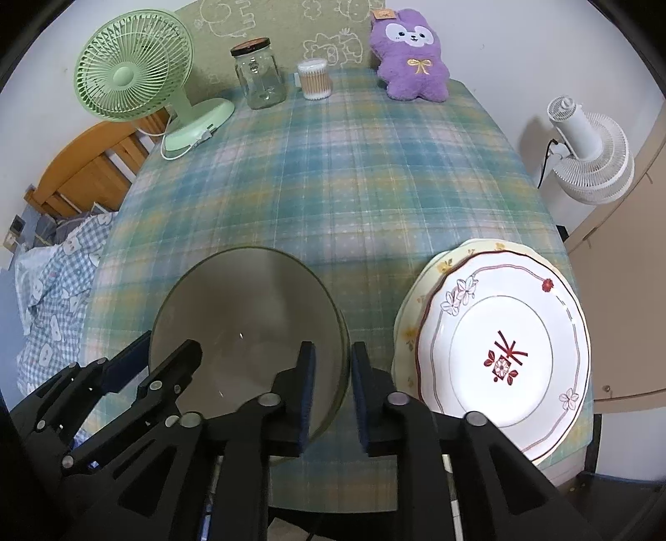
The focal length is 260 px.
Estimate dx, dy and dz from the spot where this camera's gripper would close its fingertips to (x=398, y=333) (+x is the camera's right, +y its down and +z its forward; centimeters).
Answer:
(4.8, -0.1, 5.3)

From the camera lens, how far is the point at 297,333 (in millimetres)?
152

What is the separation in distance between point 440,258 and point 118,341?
0.390 m

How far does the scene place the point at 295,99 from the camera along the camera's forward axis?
0.395 m

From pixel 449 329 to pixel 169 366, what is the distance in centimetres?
18.6

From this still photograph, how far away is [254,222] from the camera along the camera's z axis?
286 mm

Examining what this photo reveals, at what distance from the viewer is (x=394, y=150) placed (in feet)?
1.011

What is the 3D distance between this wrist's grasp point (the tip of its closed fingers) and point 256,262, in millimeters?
71

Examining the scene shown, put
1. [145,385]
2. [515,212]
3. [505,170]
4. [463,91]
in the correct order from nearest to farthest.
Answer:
1. [145,385]
2. [515,212]
3. [505,170]
4. [463,91]

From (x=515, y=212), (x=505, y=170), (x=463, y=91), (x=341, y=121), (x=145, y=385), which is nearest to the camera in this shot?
(x=145, y=385)

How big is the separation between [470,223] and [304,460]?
29.6cm

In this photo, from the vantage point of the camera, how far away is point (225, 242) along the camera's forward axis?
0.918 ft

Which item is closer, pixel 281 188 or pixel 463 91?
pixel 281 188

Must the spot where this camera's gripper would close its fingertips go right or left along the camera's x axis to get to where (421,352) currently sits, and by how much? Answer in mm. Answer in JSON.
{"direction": "right", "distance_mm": 60}

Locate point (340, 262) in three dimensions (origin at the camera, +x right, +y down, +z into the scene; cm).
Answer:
(0.9, -2.2, 25.3)

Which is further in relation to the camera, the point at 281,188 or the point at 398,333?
the point at 281,188

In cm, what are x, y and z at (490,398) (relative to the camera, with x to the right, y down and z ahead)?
(12.8, 9.1, 16.3)

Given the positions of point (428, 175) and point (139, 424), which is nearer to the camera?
point (139, 424)

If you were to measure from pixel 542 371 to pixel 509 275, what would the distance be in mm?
95

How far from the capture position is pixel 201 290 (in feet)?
0.494

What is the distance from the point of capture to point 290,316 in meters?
0.152

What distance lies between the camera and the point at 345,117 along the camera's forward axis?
351mm

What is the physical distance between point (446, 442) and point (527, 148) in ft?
2.985

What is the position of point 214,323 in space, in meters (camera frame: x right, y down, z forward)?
(-0.078, 0.025, 0.157)

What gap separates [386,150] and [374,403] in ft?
1.075

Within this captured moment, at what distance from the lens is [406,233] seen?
0.257 meters

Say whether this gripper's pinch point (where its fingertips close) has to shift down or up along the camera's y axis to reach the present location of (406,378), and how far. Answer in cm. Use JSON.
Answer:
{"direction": "down", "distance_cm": 2.9}
